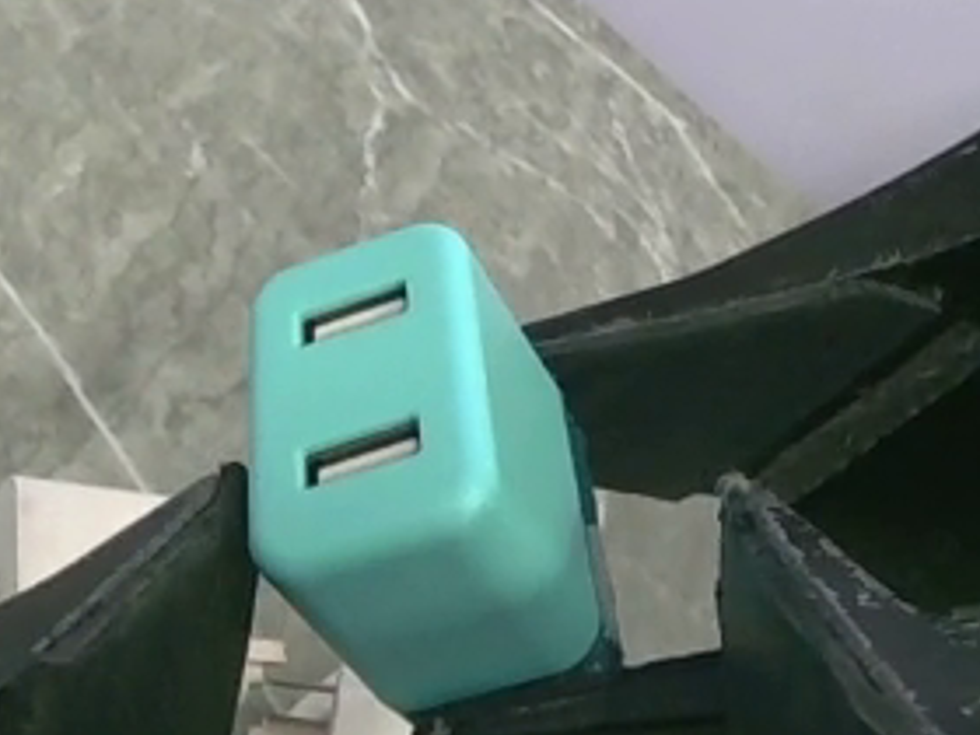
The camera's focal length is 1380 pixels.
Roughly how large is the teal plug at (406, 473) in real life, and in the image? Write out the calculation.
Physical span ≈ 4.9 cm
Edges: (343, 254), (471, 694)
Apparent span = √((471 - 343)² + (694 - 254)²) = 458 px
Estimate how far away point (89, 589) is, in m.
0.107
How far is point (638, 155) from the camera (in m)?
0.651
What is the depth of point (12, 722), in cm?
8.3
